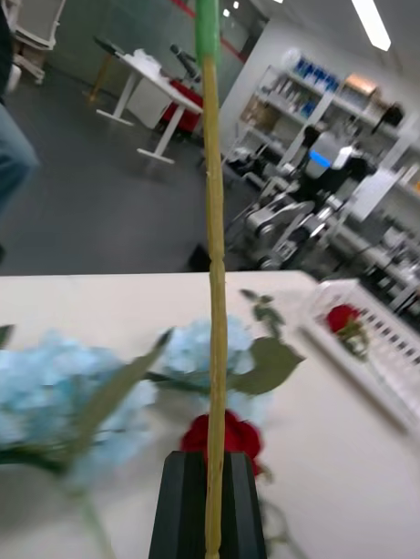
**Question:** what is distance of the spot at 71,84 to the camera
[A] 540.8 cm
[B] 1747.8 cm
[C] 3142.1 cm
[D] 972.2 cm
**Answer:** [A] 540.8 cm

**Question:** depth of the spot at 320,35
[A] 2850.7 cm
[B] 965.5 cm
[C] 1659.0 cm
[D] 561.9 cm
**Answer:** [D] 561.9 cm

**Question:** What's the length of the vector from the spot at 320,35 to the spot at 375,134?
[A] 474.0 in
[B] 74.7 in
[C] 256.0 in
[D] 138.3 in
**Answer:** [B] 74.7 in

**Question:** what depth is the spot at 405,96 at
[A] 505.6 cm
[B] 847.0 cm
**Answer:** [A] 505.6 cm

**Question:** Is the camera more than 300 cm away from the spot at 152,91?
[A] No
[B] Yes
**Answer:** [B] Yes

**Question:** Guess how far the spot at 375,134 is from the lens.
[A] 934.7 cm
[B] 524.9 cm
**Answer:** [B] 524.9 cm

